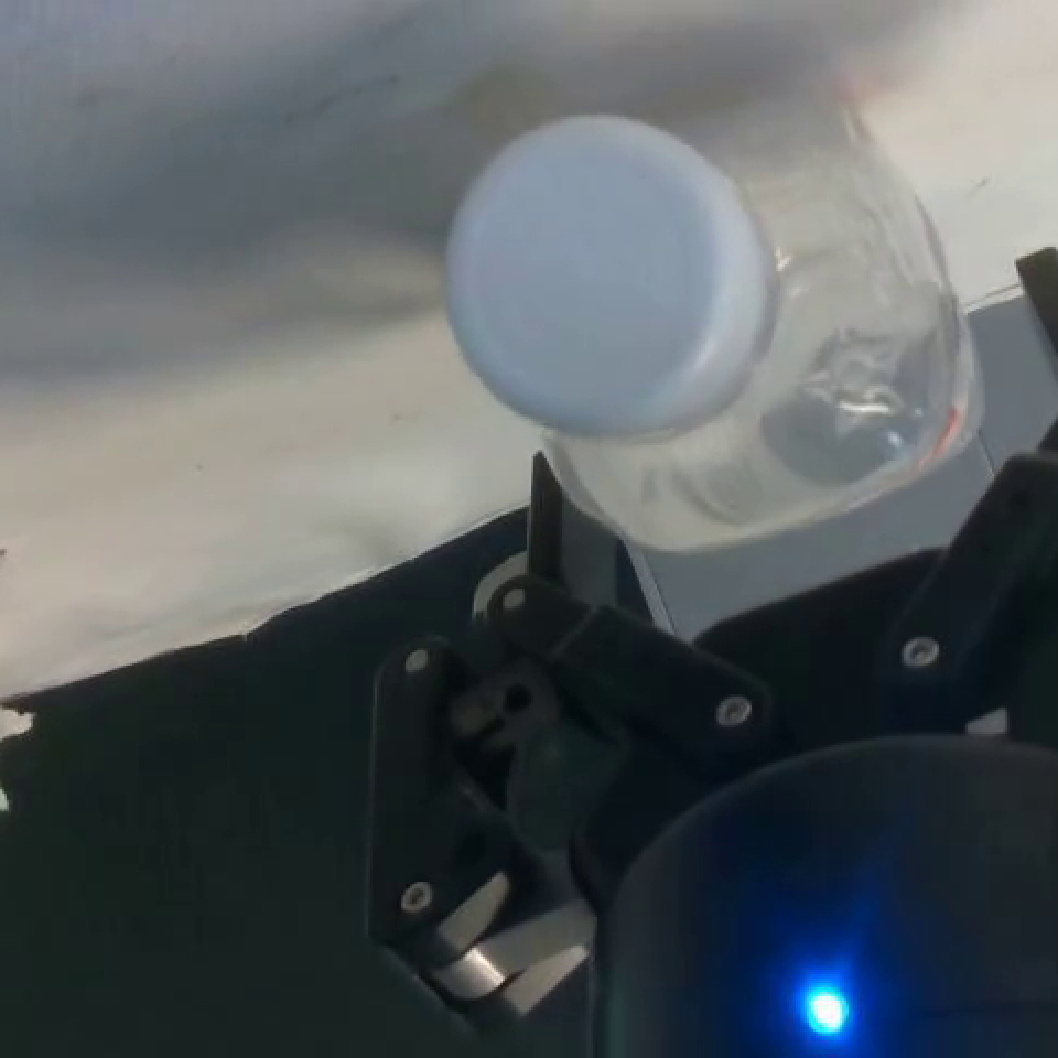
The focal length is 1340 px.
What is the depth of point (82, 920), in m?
0.889
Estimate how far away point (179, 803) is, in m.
0.919
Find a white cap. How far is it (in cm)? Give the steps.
Location: (607, 276)
Edges: (446, 276), (774, 276)
Span in the image = 774 - 446 = 328 px
Physical span: about 3.4 cm
Depth = focal length * physical span / span in the image = 1340 * 3.4 / 328 = 13.9 cm
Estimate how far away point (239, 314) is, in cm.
21.5
